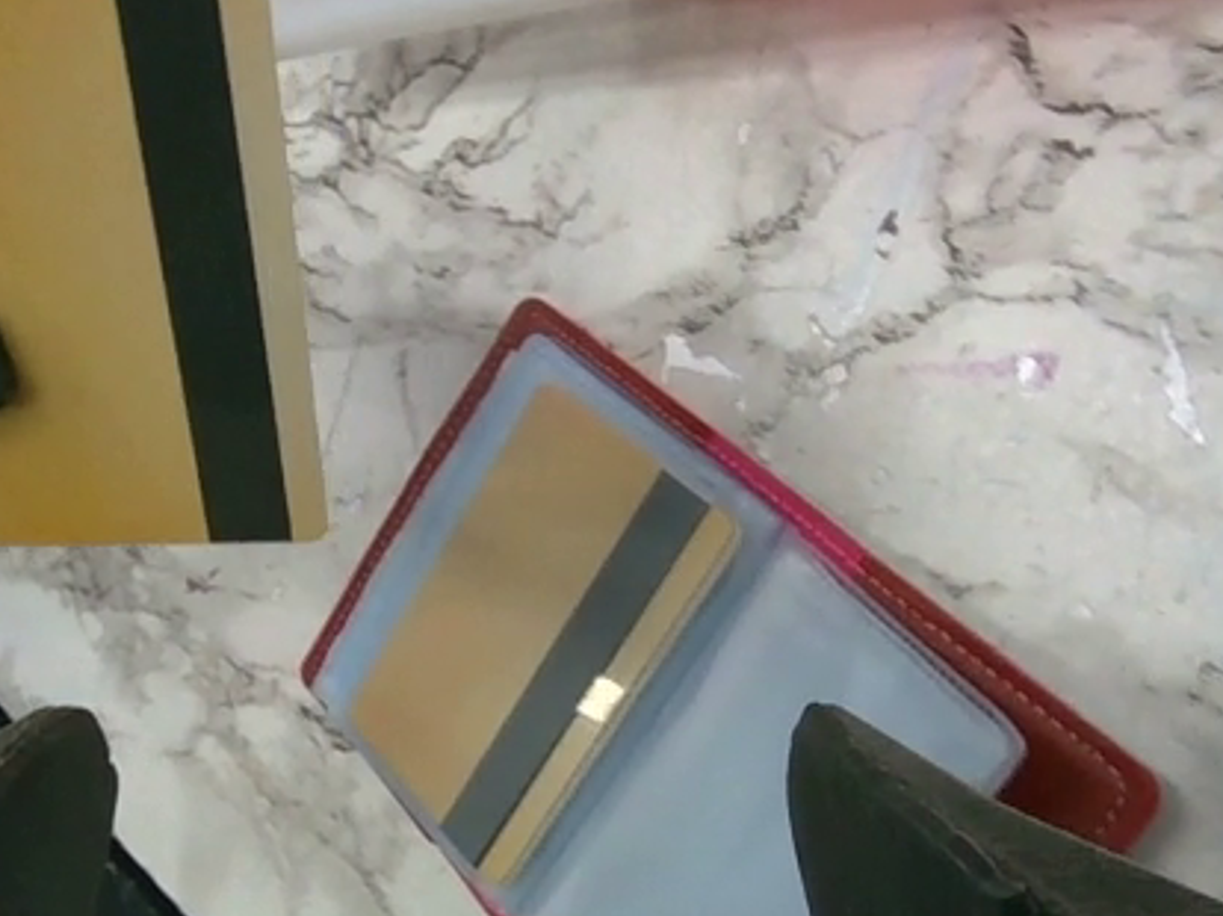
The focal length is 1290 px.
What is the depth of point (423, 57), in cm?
31.2
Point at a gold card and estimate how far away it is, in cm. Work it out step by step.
Position in the image: (580, 556)
Edge pixels: (413, 802), (649, 452)
Size in the image = sqrt((649 - 413)^2 + (802 - 452)^2) = 422 px
Physical size ≈ 8.6 cm
Depth = focal length * physical size / size in the image = 1290 * 8.6 / 422 = 26.3 cm
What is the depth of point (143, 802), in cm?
34.9
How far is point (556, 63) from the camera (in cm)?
28.2
